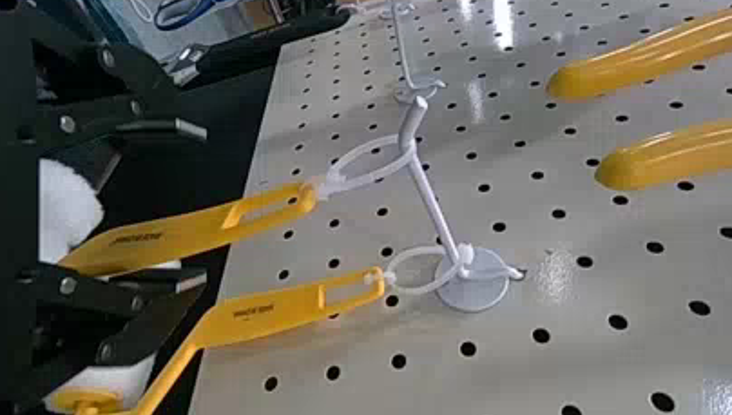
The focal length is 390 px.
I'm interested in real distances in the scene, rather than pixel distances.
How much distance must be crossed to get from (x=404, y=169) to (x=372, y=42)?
0.21 metres

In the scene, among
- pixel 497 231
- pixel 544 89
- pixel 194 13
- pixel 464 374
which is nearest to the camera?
pixel 464 374

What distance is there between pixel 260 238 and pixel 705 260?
220 mm

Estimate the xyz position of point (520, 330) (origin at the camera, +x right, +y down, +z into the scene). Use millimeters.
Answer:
(63, 50, 161)

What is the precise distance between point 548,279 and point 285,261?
13.5cm

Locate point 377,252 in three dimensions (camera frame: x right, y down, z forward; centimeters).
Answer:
(0.6, 2.4, 20.9)

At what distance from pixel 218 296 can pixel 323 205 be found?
0.08m

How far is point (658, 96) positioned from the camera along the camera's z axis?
228mm

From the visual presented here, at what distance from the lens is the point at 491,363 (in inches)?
6.11

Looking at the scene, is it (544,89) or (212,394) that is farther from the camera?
(544,89)

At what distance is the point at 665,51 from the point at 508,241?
0.331 feet

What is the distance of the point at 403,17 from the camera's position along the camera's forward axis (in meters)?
0.42

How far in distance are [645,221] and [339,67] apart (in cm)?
28.5

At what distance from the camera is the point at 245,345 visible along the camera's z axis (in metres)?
0.19

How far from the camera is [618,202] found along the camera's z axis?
0.19 meters

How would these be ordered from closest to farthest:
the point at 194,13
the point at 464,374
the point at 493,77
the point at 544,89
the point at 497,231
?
the point at 464,374 → the point at 497,231 → the point at 544,89 → the point at 493,77 → the point at 194,13

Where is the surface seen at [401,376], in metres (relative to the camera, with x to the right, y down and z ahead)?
(0.014, 0.069, 0.162)

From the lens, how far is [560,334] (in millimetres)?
155

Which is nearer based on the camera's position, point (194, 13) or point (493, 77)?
point (493, 77)

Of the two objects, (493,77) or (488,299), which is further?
(493,77)

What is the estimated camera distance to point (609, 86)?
4.73 inches

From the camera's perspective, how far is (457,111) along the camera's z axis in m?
0.27

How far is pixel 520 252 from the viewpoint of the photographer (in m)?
0.18
